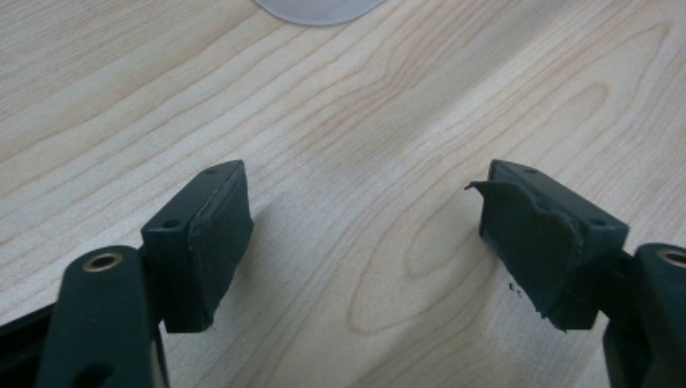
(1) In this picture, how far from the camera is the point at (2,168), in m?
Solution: 0.115 meters.
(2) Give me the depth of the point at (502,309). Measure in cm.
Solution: 9.8 centimeters.
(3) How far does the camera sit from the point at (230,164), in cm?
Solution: 9.4 centimeters.
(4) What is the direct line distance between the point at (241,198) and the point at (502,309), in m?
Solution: 0.078 meters.
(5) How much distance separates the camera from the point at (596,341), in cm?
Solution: 9.5 centimeters.
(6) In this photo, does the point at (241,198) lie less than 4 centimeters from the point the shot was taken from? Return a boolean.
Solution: False
